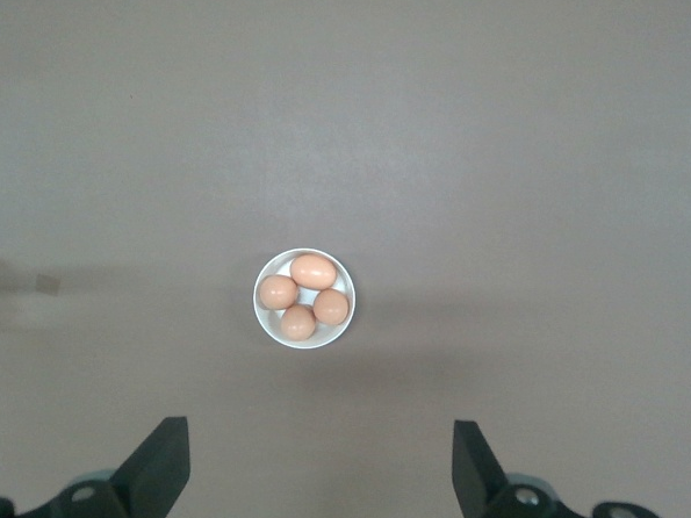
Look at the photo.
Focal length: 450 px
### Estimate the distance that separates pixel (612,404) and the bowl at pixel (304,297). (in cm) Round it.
43

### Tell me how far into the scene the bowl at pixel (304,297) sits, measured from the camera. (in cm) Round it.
56

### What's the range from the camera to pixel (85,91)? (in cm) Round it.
56

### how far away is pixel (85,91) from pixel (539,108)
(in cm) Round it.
56

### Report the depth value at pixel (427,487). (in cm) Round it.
59

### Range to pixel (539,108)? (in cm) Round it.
55

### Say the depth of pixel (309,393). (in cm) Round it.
58

